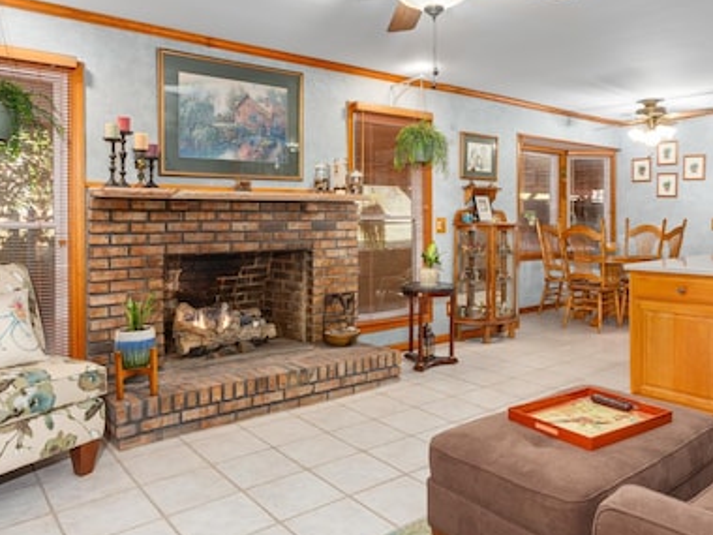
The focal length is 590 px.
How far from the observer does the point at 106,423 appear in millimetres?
3117

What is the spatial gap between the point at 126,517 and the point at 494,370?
111 inches

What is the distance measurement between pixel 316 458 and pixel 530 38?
2976mm

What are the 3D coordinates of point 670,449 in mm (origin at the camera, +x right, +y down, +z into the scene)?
(967, 555, 1805)

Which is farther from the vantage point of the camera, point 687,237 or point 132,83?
point 687,237

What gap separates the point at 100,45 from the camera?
356cm

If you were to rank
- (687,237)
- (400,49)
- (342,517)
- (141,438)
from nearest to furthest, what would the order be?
(342,517) < (141,438) < (400,49) < (687,237)

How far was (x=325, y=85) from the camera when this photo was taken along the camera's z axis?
4533mm

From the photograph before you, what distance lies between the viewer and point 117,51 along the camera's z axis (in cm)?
362

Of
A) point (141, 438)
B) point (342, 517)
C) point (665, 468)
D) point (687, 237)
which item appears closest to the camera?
point (665, 468)

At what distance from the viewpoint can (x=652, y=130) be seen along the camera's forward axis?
5.71 metres

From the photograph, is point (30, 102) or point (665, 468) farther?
point (30, 102)

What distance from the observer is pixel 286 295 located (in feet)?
15.1

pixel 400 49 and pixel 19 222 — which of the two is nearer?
pixel 19 222

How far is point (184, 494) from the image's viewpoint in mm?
2650

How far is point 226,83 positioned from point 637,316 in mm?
3027

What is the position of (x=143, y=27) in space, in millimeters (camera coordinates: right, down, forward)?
(-1316, -1498, 3672)

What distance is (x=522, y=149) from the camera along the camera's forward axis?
618cm

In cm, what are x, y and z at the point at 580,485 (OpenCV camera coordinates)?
(60, 57, 158)

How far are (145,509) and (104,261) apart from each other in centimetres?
154

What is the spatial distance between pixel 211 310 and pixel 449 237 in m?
2.35

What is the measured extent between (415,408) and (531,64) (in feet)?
9.25

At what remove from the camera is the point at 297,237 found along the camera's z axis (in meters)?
4.27
